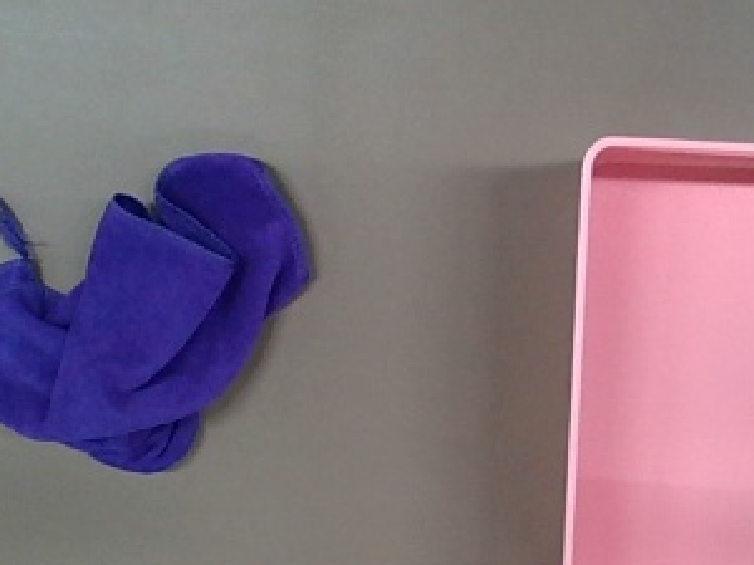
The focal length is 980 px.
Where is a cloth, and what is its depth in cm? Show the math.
Pixel: (109, 370)
Endpoints: (9, 426), (201, 153)
Apparent size = √((201 - 9)² + (426 - 153)²) = 334 px
Real size ≈ 19.6 cm
Distance = focal length × real size / apparent size = 980 × 19.6 / 334 = 57.5 cm
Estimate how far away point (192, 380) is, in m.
0.56
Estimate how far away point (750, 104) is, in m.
0.55
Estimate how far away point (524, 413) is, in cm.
58.8
